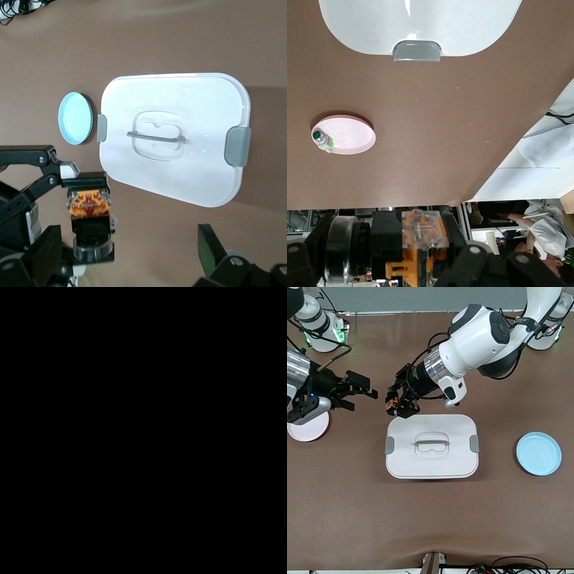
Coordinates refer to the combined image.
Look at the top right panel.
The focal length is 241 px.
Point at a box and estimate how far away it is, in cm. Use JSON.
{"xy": [421, 16], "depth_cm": 28.5}
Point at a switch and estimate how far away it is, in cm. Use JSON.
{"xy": [417, 250], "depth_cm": 11.5}
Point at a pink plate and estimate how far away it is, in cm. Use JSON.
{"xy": [353, 134], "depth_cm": 70.7}
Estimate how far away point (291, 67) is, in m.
0.511
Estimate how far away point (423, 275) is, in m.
0.116
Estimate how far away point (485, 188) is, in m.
1.182
